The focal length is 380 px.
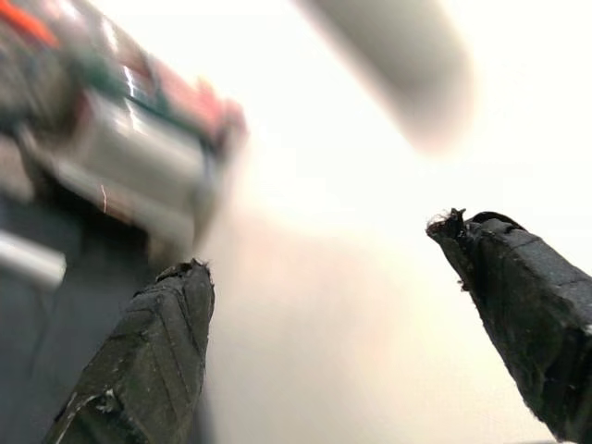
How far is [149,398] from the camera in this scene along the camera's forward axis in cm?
6.6

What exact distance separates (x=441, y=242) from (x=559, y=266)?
0.099 ft

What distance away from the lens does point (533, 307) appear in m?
0.072

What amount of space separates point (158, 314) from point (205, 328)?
0.078ft

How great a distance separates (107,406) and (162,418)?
14 millimetres

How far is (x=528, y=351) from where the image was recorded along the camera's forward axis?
74 mm

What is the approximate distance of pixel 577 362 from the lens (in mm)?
62

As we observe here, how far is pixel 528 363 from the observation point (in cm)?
7.4

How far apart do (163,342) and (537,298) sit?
72mm

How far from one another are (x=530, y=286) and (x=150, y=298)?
0.076 m

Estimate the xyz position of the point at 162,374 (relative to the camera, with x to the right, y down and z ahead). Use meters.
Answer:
(-0.026, 0.030, 0.071)

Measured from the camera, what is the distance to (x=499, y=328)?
8.2 cm

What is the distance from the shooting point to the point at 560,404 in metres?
0.068

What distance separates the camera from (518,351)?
0.077 m

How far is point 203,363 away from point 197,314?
0.039ft

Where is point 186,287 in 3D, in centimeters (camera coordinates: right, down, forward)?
(-2.6, 1.6, 8.7)

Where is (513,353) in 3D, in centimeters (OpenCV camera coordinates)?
(4.5, 2.8, 7.8)

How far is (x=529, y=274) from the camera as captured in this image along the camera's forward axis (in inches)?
2.85
